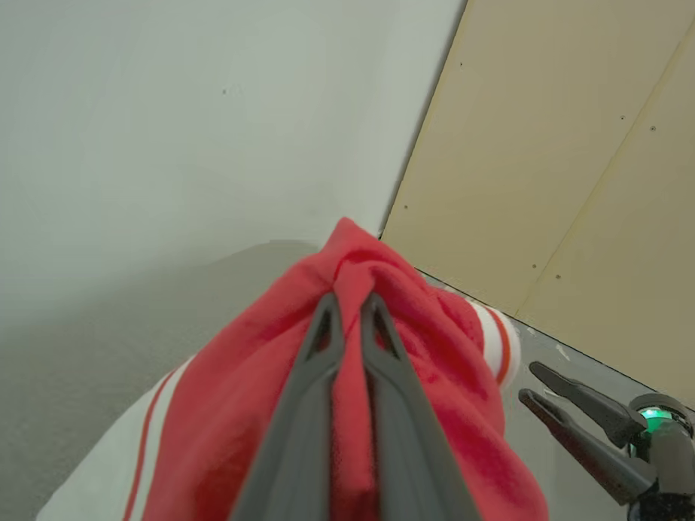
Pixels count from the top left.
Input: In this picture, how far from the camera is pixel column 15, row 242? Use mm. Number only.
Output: 388
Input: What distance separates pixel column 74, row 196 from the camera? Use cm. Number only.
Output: 42.1
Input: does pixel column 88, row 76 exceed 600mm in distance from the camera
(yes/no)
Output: No.
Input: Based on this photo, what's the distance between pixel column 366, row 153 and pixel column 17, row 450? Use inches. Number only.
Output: 36.3
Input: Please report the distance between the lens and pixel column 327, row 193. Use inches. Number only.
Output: 36.6
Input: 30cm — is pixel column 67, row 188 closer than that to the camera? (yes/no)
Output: No.
